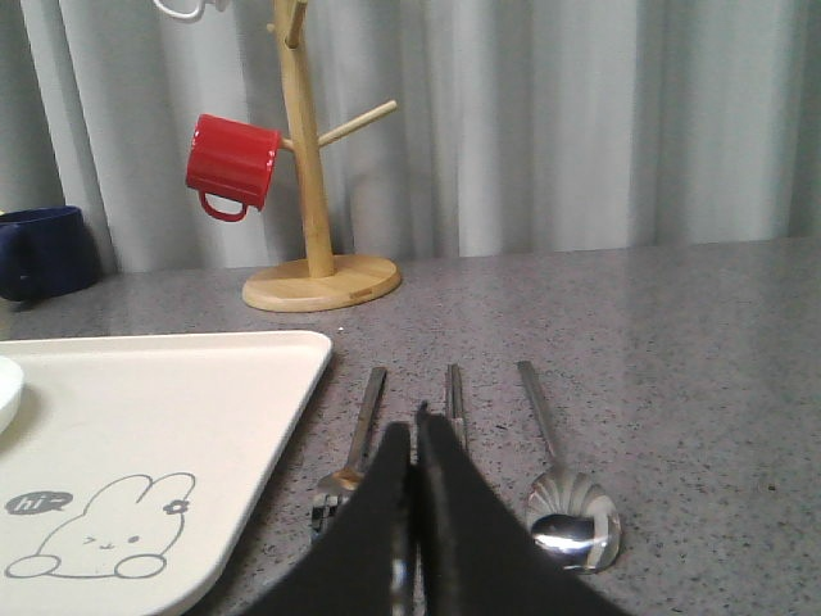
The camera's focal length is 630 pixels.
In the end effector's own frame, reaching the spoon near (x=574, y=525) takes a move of 62mm right, 101mm down and 103mm forward.
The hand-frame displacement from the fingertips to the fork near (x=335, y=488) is 35mm left, 104mm down and 128mm forward.
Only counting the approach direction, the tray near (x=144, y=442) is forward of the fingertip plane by 201mm.
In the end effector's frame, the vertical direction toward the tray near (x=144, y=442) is down.
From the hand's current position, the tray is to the left.
